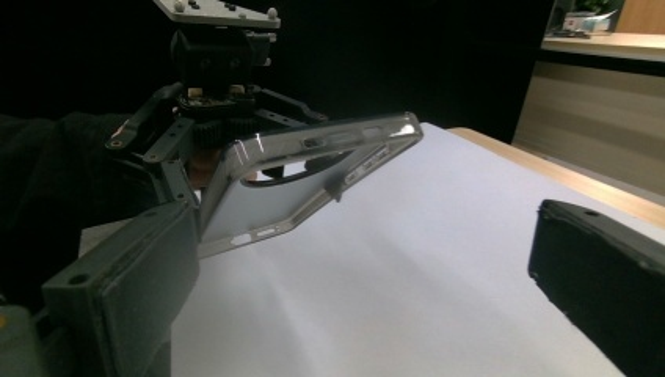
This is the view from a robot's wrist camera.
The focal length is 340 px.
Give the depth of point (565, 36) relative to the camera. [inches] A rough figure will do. about 63 inches
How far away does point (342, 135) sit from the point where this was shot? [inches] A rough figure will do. about 4 inches
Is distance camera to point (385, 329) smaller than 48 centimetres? yes
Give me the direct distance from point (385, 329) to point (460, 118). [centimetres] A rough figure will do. about 144 centimetres
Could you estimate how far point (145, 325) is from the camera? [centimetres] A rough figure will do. about 6 centimetres
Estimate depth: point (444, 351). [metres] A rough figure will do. about 0.25 metres
